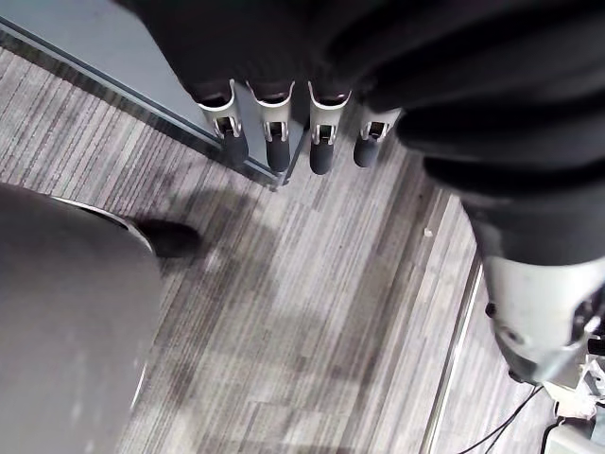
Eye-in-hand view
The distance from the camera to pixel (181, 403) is 58.7 centimetres.
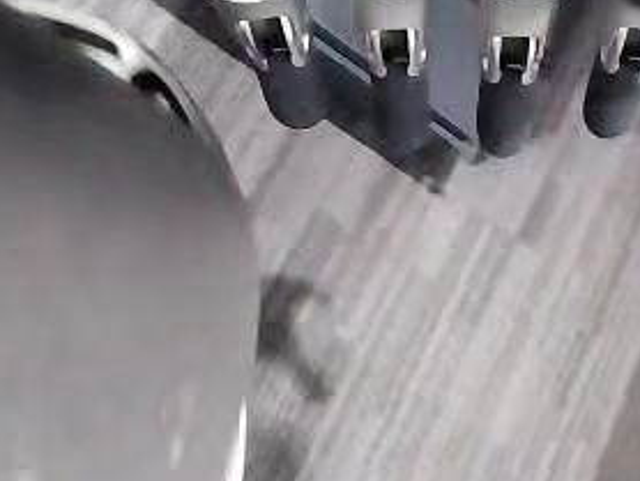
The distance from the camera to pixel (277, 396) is 64.1 centimetres.
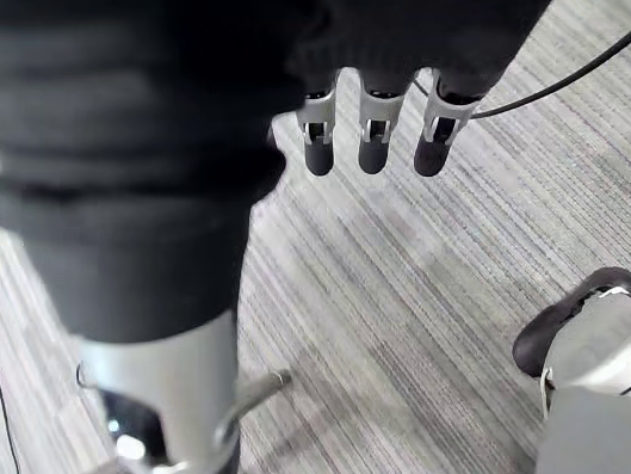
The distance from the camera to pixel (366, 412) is 60.1 centimetres.
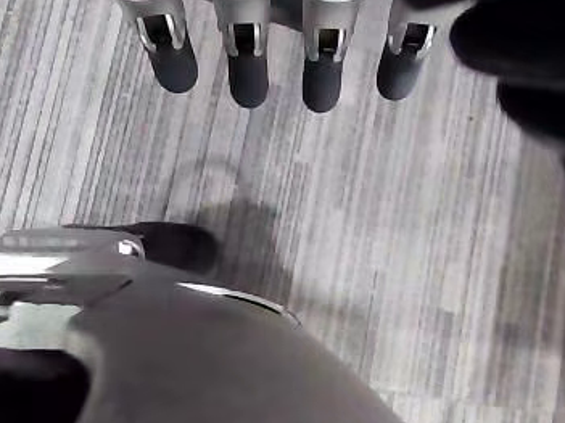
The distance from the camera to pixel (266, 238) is 62.5 centimetres.
